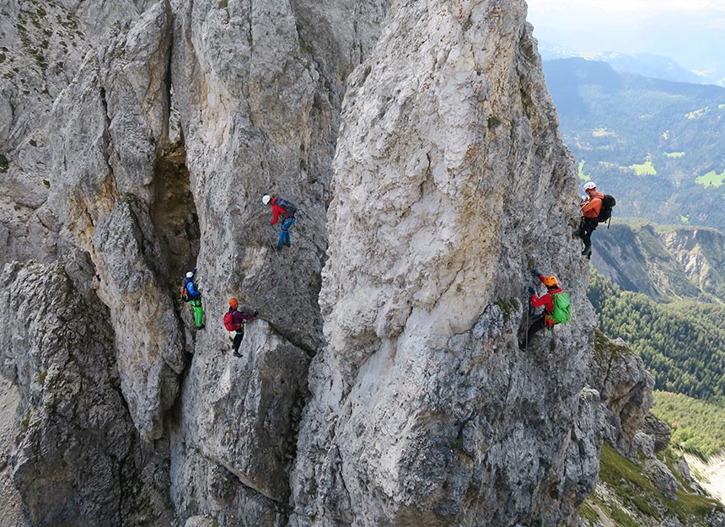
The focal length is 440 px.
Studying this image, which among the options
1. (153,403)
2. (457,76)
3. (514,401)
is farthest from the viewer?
(153,403)

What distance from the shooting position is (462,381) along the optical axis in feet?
43.5

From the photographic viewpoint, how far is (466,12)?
12172mm

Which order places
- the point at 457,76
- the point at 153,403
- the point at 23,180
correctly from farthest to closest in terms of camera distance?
the point at 23,180 → the point at 153,403 → the point at 457,76

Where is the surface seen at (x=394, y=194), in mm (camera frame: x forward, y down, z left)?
(13898, -2195, -1030)

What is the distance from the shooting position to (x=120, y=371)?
27672 millimetres

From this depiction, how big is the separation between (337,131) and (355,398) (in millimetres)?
12851

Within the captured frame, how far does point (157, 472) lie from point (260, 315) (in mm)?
14507

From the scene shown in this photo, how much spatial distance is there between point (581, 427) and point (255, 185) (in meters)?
18.0

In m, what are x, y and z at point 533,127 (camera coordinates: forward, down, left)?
(15.05, -4.67, -5.87)

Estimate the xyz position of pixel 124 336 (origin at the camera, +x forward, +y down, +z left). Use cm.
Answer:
(2644, 443, 1438)

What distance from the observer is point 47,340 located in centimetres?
2747

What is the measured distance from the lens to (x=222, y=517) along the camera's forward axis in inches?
840

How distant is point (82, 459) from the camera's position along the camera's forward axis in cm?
2641

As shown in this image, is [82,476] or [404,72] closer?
[404,72]

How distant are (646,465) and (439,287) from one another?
49.8m

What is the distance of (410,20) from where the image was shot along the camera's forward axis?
14922 millimetres

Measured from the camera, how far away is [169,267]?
2547 cm

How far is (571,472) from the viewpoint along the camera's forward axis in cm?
1812

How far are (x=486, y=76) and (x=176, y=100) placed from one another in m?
17.9

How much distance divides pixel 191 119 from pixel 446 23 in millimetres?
15258

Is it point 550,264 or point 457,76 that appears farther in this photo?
point 550,264

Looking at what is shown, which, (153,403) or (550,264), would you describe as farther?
(153,403)
